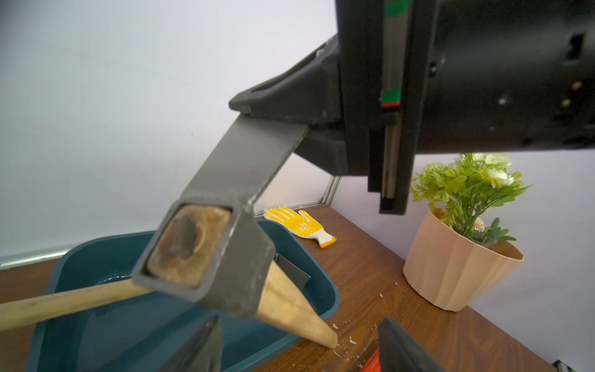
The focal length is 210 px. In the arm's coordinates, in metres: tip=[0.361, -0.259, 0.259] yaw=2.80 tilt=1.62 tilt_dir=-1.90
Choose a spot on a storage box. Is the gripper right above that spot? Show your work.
Storage box: at (106, 248)
Spot straight below the gripper: below the picture
Offset right in the picture: about -0.242 m
Offset up in the picture: about 0.186 m
Picture right, in the arm's axes = (cos(yaw), sin(yaw)) = (cos(2.80), sin(2.80)) = (-0.942, 0.335)
Picture up, in the arm's axes = (-sin(yaw), cos(yaw)) = (-0.335, -0.942)
Move = offset right * picture right + offset up * picture up = -0.242 * (-0.942, 0.335) + 0.186 * (-0.335, -0.942) = (0.166, -0.256) m
New position = tip + move = (0.361, -0.259) + (0.166, -0.256) = (0.527, -0.515) m
Length of the move = sqrt(0.166^2 + (-0.256)^2) = 0.305 m
Lined up (within 0.02 m)? 0.305 >= 0.02, so no
